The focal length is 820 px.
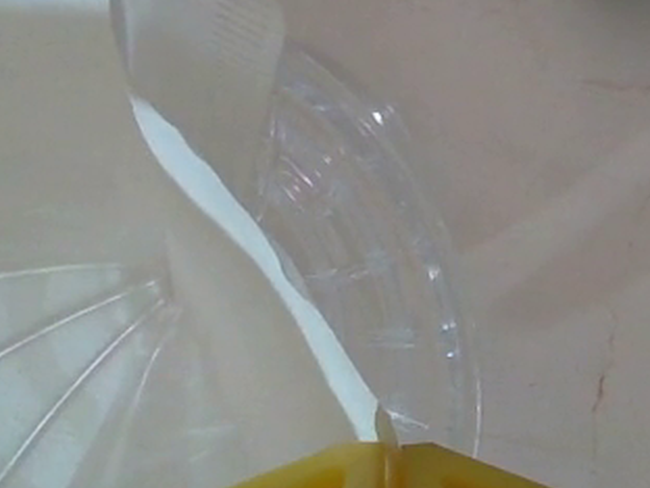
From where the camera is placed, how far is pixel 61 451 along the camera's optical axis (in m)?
0.308

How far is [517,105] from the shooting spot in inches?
10.90

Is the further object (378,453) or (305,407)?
(305,407)

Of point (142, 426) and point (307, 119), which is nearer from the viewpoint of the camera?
point (307, 119)

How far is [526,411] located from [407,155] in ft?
0.334

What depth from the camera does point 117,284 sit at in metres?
0.297

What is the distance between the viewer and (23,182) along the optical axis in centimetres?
29.1

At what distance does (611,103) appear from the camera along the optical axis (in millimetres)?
275

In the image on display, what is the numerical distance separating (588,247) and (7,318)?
0.208 metres

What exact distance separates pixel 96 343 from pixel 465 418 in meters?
0.135

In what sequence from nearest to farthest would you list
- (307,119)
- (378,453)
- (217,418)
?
(378,453), (307,119), (217,418)

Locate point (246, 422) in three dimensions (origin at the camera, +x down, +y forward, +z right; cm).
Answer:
(6.3, 30.1, -2.7)

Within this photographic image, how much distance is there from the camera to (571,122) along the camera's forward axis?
0.908 feet

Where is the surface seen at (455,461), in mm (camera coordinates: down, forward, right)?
(22, 85, 14)

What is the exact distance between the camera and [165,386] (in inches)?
11.85

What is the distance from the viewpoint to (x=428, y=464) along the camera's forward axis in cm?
8.4

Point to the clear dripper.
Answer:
[369, 232]

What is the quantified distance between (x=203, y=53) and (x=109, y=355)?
0.369 feet
